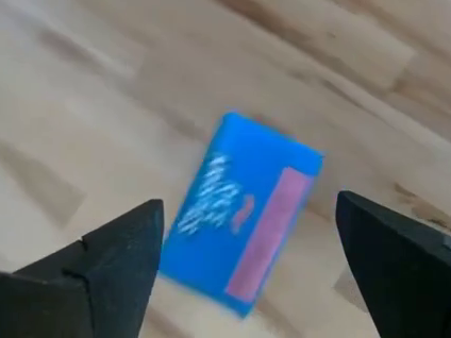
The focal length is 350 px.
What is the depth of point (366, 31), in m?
0.250
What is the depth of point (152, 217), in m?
0.091
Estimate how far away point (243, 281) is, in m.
0.131
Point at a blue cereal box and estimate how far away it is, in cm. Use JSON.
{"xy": [252, 183], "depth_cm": 13.3}
